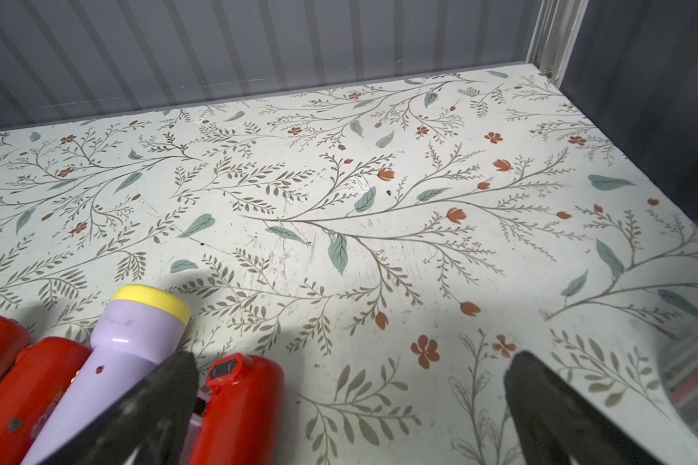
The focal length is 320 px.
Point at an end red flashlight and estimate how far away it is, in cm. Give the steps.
Pixel: (239, 406)
Edge pixels: (204, 413), (278, 429)
Apparent size = sqrt((278 - 204)^2 + (429 - 413)^2) = 76 px
Actual size ≈ 3.7 cm
Depth = focal length * actual size / apparent size = 320 * 3.7 / 76 = 15.6 cm
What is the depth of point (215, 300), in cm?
22.7
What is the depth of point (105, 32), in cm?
41.1
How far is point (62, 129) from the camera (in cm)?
42.0
